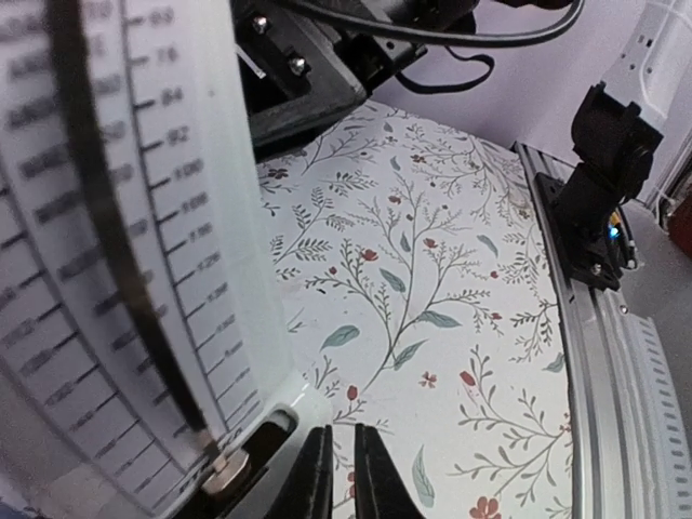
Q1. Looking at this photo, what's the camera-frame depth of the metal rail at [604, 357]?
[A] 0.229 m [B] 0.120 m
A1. [A] 0.229 m

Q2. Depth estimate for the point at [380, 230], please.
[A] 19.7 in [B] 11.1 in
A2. [B] 11.1 in

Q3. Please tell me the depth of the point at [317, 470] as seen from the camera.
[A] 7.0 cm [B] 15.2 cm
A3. [A] 7.0 cm

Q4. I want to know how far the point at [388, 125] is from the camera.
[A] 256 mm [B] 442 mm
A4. [B] 442 mm

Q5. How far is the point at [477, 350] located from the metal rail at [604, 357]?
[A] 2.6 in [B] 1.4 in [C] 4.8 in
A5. [C] 4.8 in

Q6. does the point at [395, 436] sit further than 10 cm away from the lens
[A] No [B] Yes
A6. [B] Yes

